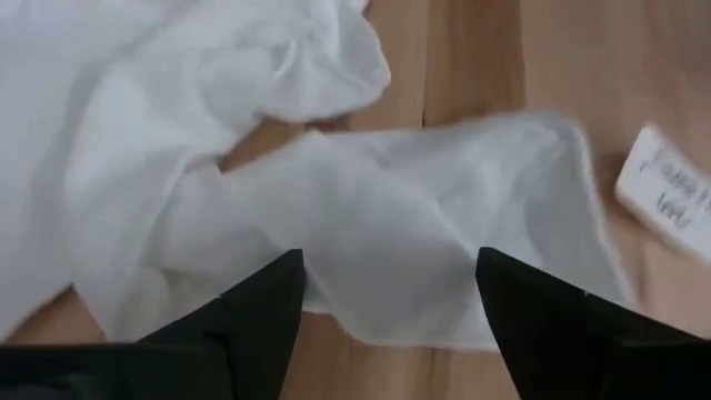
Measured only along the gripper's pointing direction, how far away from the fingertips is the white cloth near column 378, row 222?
The white cloth near column 378, row 222: 1.1 cm.
